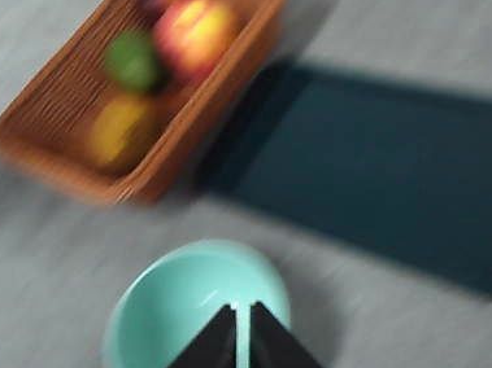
Based on this wrist cam shot, is the green fruit at (130, 60) left of where the TCP is now? Yes or no?
Yes
Based on this wrist cam shot, is the bowl at (205, 275) left of where the TCP is now? Yes or no?
Yes
Guess how far the green fruit at (130, 60) is from the lens. Measure in centimetres. Leave out the unit.
53.6
By how much should the gripper move forward to bring its tips level with the bowl at (205, 275)? Measure in centimetres. Leave out the unit.
26.5
